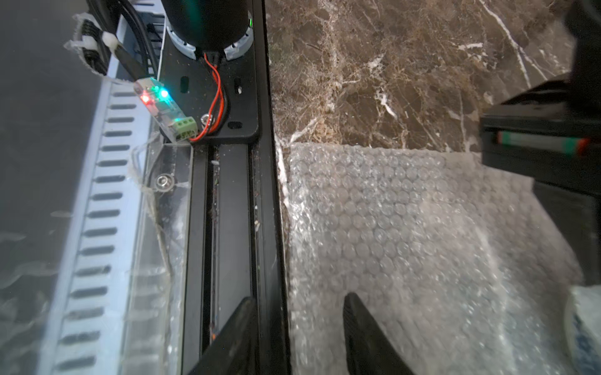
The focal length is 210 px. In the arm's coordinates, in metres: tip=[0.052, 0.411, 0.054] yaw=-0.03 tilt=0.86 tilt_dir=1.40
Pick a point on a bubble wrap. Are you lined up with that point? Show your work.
Bubble wrap: pixel (426, 231)
Where the gripper would land if it went straight down: (289, 297)
Offset right in the image ~ 0.108 m
Offset up in the image ~ 0.044 m
Image right, in the arm's axes = (cos(yaw), sin(yaw)) = (cos(-0.03), sin(-0.03)) = (1.000, -0.030)
Image up, in the arm's axes = (-sin(yaw), cos(yaw)) = (0.030, 1.000)
Move = offset right * image right + offset up * image up = 0.108 * (1.000, -0.030) + 0.044 * (0.030, 1.000) = (0.109, 0.041) m
Target = tip + move = (0.052, 0.411) + (0.109, 0.041) = (0.161, 0.452) m
Length of the move = sqrt(0.109**2 + 0.041**2) = 0.116 m
Lined up (within 0.02 m)? 0.116 >= 0.02, so no
